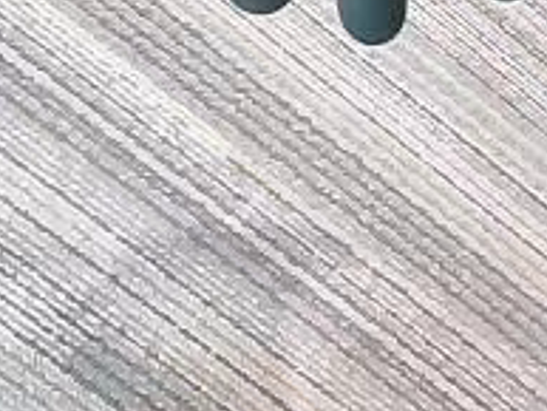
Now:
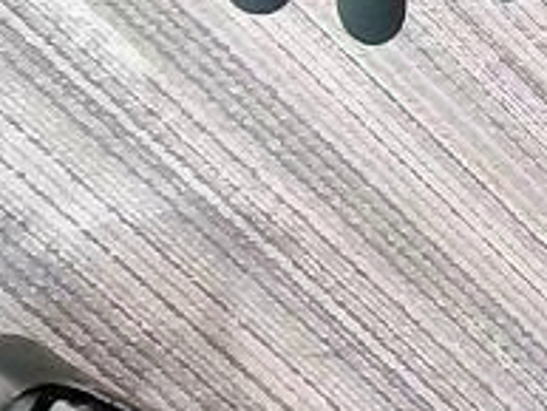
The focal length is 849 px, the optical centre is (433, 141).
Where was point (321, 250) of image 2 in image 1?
[425, 325]
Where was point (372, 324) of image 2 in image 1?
[486, 398]
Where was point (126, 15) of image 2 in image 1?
[204, 98]
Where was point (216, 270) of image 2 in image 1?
[320, 358]
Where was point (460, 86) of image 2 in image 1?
out of view
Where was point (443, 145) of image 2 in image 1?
[540, 200]
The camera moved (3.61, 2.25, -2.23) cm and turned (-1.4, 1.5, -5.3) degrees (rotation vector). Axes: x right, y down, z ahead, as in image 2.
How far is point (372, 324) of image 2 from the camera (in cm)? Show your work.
Same point in image 1: (486, 398)
Lens distortion: small
Without the rotation = (486, 398) rotated by (1.4, -1.5, 5.3) degrees = (441, 378)
Parallax in x = 441 − 372 = 69 px
Pixels from centre = 441 − 433 = 8 px
Depth = (focal length × move right − pixels from centre × move ahead) / parallax = (849 × 3.61 − 8 × (-2.23)) / 69 = (3064.89 − (-17.84)) / 69 = 3082.73 / 69 = 44.7 cm
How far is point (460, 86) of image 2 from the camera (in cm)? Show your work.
Same point in image 1: out of view, so can't triangulate
Depth by eye ≈ 48.0 cm
